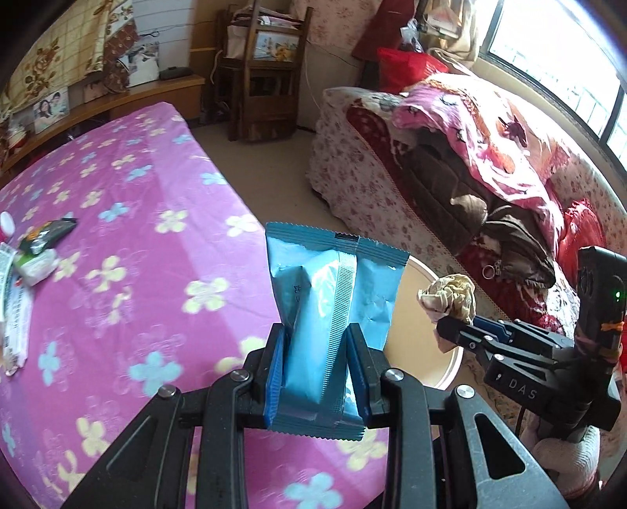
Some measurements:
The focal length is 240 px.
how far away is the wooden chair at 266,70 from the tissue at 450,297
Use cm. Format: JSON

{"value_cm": 143.9}

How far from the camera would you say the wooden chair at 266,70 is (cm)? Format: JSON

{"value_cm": 98.1}

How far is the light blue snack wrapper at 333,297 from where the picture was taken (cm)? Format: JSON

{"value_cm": 11.5}

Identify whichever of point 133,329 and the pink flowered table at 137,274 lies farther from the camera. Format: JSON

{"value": "pink flowered table at 137,274"}

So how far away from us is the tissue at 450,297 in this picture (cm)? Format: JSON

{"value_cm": 15.9}

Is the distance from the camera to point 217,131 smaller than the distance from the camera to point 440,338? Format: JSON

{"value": false}

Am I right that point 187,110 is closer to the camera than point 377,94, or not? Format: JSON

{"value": false}

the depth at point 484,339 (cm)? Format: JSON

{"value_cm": 13.1}

